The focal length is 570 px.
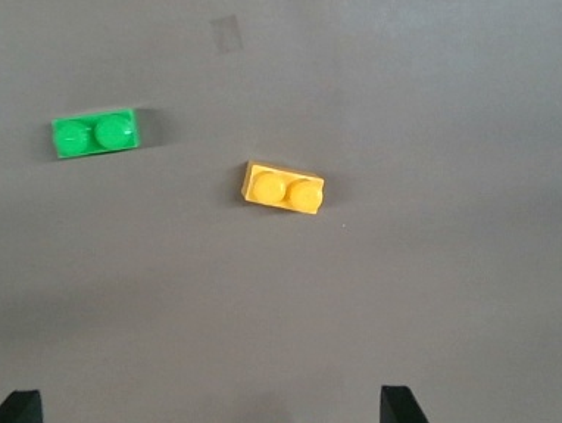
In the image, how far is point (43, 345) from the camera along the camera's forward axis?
50.2 centimetres

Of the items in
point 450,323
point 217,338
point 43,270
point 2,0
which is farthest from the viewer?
point 450,323

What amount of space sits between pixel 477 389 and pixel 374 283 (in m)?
0.157

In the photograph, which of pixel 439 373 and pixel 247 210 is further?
pixel 439 373

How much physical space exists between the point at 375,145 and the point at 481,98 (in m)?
0.109

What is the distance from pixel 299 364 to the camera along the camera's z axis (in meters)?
0.547

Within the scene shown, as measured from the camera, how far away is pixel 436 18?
1.679 ft

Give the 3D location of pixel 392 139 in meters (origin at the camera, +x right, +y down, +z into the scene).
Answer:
(0.101, -0.066, 0.526)

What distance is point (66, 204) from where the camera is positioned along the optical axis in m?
0.485

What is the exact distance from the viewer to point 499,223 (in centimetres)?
55.8

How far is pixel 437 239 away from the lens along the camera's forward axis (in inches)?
21.66

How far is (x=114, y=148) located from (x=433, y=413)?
15.78 inches

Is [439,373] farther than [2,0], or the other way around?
[439,373]

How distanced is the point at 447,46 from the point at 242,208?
23.8 cm

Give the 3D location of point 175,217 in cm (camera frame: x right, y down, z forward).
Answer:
(-9.4, 0.5, 50.4)

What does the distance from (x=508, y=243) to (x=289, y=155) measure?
0.762 feet

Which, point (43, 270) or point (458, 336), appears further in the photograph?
point (458, 336)

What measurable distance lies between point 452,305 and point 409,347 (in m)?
0.057

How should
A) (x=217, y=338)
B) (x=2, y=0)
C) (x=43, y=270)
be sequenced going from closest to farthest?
(x=2, y=0), (x=43, y=270), (x=217, y=338)

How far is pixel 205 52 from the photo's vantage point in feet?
1.585

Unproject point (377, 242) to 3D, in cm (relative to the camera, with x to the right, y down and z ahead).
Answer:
(8.9, 2.8, 54.1)

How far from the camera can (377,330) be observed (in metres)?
0.555

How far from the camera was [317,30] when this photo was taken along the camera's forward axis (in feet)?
1.627
